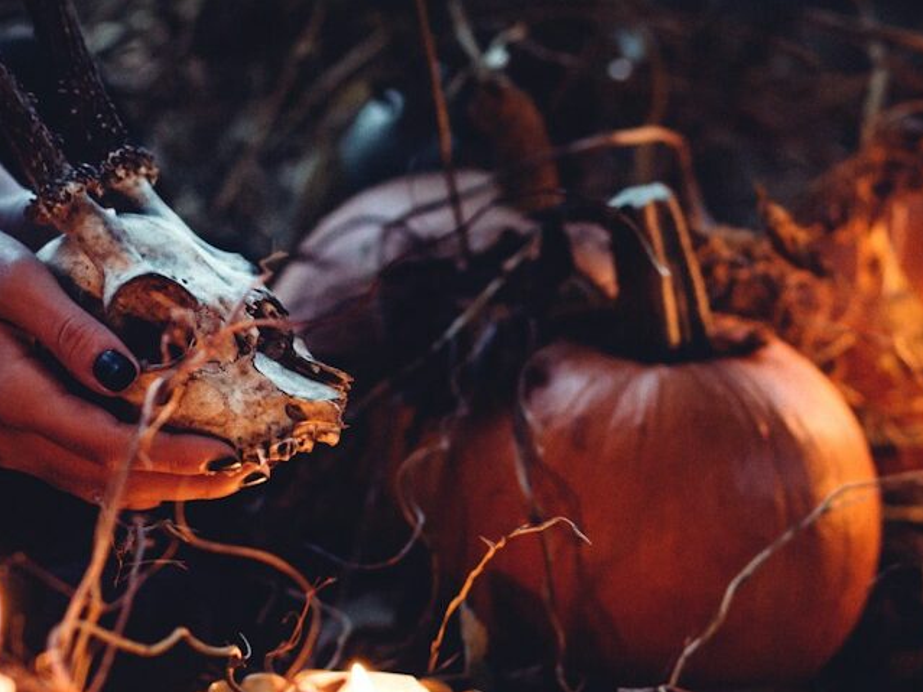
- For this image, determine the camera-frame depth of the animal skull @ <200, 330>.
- 86.8 cm
